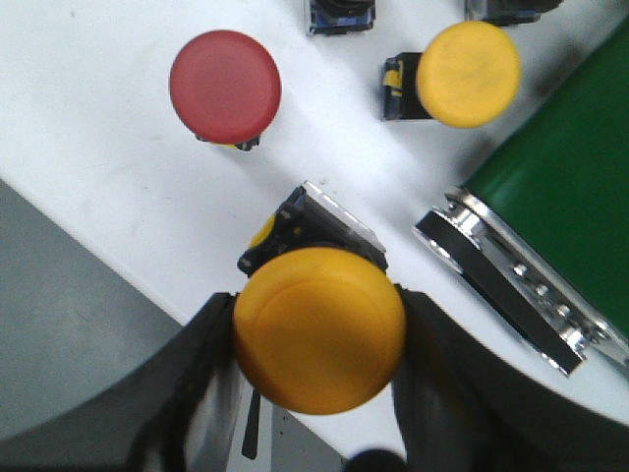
[request] How far should the jaws open to grab the red button at pixel <226, 86>? No need to be exact. Reply in plain English.
[reply] From the image, the width of the red button at pixel <226, 86> is estimated at 4 cm.
[request] Any idea how wide the orange-yellow mushroom-capped button at pixel <468, 71> is? No need to be exact. Reply in plain English.
[reply] The real-world width of the orange-yellow mushroom-capped button at pixel <468, 71> is close to 4 cm.
[request] Distance, the red button at pixel <226, 86> to the orange-yellow mushroom-capped button at pixel <468, 71>? No need to be exact. Reply in plain English.
[reply] The distance separating the red button at pixel <226, 86> and the orange-yellow mushroom-capped button at pixel <468, 71> is roughly 9 cm.
[request] In this picture, how far from the camera is the red button at pixel <226, 86>? No need to be exact. Reply in plain English.
[reply] The depth of the red button at pixel <226, 86> is 17 cm.
